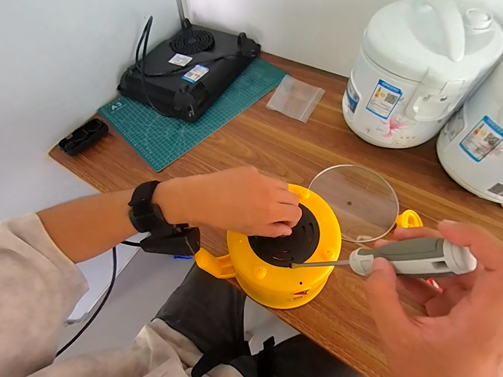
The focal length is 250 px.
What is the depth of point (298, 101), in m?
0.641
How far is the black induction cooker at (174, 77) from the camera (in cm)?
70.1
